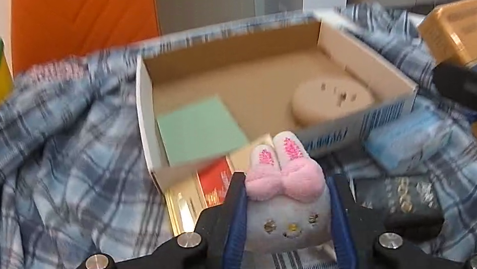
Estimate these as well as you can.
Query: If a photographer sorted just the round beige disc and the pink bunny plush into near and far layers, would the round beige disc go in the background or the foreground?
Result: The background
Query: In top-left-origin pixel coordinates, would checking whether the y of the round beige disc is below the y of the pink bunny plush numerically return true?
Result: Yes
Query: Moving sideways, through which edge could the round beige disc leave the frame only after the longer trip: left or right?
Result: Left
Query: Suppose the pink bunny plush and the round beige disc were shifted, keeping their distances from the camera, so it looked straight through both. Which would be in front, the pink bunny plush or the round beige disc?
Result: The pink bunny plush
